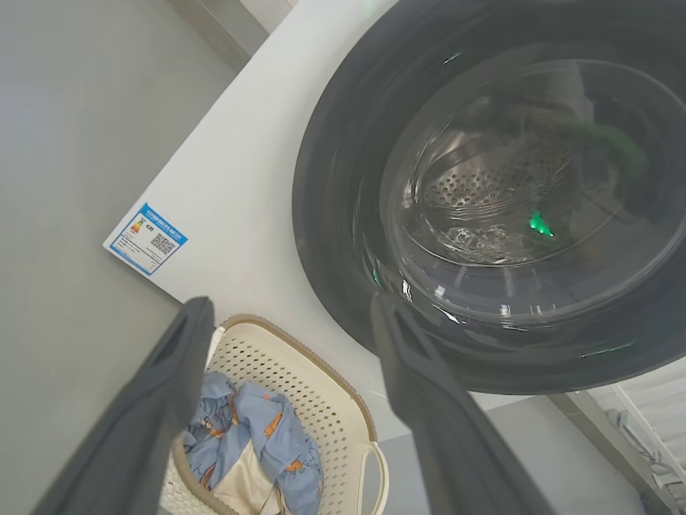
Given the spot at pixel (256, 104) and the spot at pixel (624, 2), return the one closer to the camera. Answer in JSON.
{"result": "spot at pixel (624, 2)"}
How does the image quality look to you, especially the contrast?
Slightly hazy, with low contrast.
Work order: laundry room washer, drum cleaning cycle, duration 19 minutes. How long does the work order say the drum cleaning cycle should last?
The work order gives a duration of 19 minutes.
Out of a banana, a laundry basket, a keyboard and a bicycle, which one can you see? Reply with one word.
Basket
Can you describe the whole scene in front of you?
A white front-loading washing machine with a dark round door stands at an angle in view, with an energy-style label stuck near its corner. Beside it is a cream perforated basket holding blue and cream fabric, and my two dark gripper fingers reach in from the bottom edge. The floor around them is plain grey.
